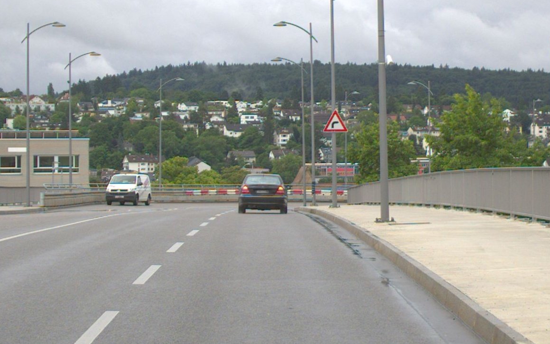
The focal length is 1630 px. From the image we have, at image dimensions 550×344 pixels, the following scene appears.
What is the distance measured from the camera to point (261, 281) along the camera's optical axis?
1810 cm

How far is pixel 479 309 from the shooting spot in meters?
13.9

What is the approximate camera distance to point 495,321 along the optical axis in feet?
42.6

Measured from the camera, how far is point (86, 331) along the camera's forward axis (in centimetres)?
1334

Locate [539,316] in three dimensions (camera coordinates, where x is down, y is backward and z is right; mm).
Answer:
(1171, -13341, 2165)

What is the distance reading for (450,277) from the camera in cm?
1711

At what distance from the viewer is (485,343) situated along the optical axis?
13.0 meters

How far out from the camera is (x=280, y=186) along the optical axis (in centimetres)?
5494

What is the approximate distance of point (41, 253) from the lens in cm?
2184

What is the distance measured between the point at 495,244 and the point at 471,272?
4.56 meters

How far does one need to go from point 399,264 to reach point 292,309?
18.1 ft

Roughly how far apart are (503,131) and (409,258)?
2256 inches

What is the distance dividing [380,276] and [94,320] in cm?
573

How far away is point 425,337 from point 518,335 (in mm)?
1355

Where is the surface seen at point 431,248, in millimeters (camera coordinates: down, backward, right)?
(1001, -21445, 2060)

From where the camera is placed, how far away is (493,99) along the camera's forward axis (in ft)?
258

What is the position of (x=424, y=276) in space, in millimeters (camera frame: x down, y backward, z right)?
(1198, -18817, 1726)

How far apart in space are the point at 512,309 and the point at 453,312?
56.9 inches
